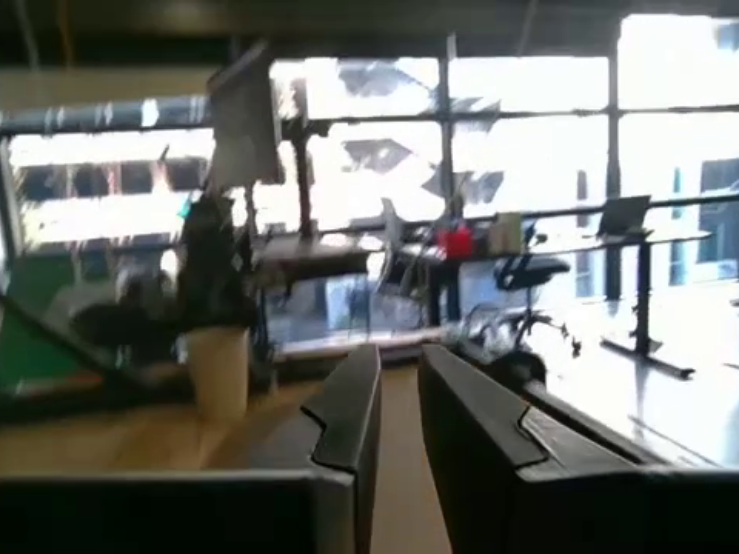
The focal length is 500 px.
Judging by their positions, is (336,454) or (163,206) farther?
(163,206)

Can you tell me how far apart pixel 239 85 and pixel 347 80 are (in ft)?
7.70

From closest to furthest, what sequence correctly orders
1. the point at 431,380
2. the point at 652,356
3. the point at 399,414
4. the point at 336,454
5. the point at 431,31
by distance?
the point at 336,454, the point at 431,380, the point at 399,414, the point at 652,356, the point at 431,31

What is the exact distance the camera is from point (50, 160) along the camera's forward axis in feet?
10.14

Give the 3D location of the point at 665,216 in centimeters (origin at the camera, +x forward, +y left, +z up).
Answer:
(418.4, -244.8, 50.3)

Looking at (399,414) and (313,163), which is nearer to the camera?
(399,414)

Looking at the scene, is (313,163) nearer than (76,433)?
No

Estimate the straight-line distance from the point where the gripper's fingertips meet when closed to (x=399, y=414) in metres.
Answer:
0.54

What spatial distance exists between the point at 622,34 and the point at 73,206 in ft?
13.58

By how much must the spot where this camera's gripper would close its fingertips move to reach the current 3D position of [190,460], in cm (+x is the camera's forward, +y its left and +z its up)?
(43.7, 20.7, -18.5)

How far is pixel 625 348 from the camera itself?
3196mm

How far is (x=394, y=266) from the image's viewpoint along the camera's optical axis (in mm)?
3370

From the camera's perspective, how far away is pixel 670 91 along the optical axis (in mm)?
4004

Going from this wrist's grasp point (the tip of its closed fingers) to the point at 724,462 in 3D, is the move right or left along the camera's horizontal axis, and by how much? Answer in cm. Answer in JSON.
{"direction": "right", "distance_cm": 133.7}

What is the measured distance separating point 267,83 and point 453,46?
2.81 meters

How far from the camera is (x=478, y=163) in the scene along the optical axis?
3721 mm

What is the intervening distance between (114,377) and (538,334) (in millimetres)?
3276

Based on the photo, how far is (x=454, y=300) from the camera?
349.9 cm

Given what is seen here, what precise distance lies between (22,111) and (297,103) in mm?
1710

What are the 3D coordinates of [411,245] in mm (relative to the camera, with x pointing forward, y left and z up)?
(3205, -267, 201)

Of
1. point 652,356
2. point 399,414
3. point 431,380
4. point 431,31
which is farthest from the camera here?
point 431,31

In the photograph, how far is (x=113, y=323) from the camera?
71.1 centimetres

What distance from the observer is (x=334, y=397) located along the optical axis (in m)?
0.08

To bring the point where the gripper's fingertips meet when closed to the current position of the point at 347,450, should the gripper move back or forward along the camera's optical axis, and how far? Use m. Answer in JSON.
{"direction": "back", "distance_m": 0.047}

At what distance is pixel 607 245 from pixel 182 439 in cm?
263.7

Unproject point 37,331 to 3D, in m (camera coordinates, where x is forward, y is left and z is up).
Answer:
(0.672, 0.458, -0.075)

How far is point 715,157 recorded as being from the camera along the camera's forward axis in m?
4.20
